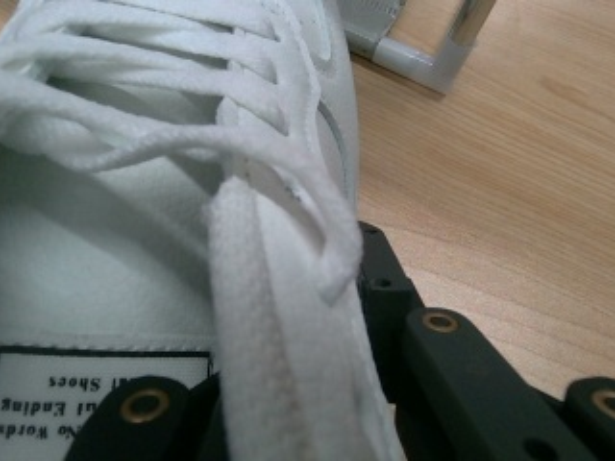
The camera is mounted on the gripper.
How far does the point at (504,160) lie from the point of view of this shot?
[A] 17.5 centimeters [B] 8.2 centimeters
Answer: [A]
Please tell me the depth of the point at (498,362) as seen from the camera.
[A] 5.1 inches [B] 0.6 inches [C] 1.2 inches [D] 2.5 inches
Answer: [D]
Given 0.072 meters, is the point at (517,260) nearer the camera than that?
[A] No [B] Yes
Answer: [A]
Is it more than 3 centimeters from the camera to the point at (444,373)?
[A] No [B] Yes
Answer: [B]
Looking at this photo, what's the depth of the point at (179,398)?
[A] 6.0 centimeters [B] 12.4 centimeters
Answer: [A]
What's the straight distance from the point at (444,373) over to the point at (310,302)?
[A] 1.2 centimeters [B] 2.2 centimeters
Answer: [B]
